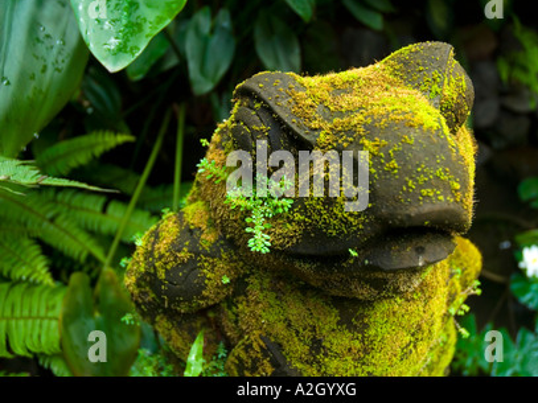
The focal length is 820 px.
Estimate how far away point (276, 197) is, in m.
0.60
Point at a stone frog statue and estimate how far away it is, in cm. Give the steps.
Pixel: (321, 243)
Edges: (181, 360), (472, 95)
Apparent size = sqrt((472 - 181)**2 + (360 - 95)**2) = 394 px
Real size ~ 30.3 cm
Distance = focal length * real size / apparent size = 820 * 30.3 / 394 = 63.1 cm
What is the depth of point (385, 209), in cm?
56.7
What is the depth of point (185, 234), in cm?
67.3
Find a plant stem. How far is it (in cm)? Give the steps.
Pixel: (139, 188)
Edges: (106, 266), (171, 111)
Apparent size = sqrt((171 - 106)**2 + (266 - 111)**2) = 168 px
Real size ~ 20.2 cm
Distance = focal length * real size / apparent size = 820 * 20.2 / 168 = 98.6 cm
